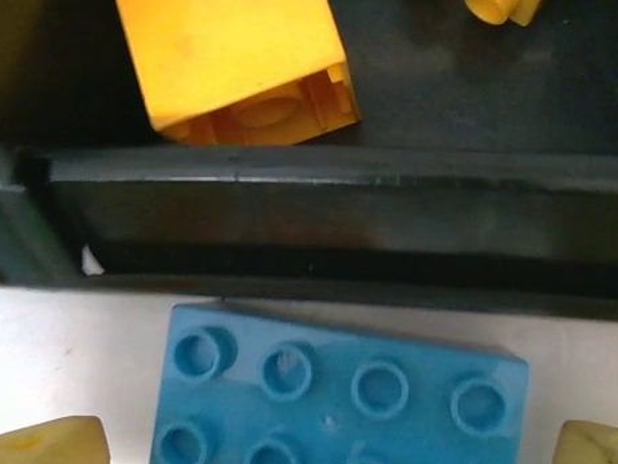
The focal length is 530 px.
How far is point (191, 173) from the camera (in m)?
0.068
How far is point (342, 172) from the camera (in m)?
0.066
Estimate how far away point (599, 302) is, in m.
0.072
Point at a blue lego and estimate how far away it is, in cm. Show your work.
Location: (390, 431)
Opposite edges: (160, 394), (517, 453)
Size in the image = sqrt((517 - 160)^2 + (453 - 394)^2) = 362 px
Real size: about 6.2 cm
Distance from the camera = focal length * real size / size in the image = 530 * 6.2 / 362 = 9.1 cm
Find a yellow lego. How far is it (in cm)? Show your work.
Location: (239, 55)
Opposite edges: (133, 57), (328, 2)
Size in the image = sqrt((328 - 133)^2 + (57 - 2)^2) = 203 px
Real size: about 3.1 cm
Distance from the camera = focal length * real size / size in the image = 530 * 3.1 / 203 = 8.1 cm
